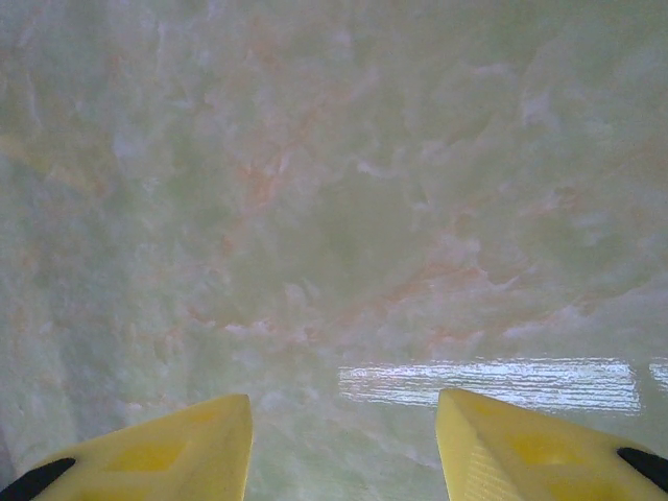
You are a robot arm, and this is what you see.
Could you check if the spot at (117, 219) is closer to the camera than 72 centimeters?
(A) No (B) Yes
(B) Yes

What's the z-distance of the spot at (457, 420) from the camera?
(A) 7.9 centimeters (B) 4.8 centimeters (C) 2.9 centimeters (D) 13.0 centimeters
(A) 7.9 centimeters

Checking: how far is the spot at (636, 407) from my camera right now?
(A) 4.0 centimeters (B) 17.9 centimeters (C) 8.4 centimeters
(B) 17.9 centimeters

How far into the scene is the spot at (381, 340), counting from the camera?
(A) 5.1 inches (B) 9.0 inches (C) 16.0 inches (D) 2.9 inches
(B) 9.0 inches

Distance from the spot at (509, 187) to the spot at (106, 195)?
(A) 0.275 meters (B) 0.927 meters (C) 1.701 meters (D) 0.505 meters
(A) 0.275 meters

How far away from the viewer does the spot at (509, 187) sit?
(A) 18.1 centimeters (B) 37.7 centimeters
(A) 18.1 centimeters

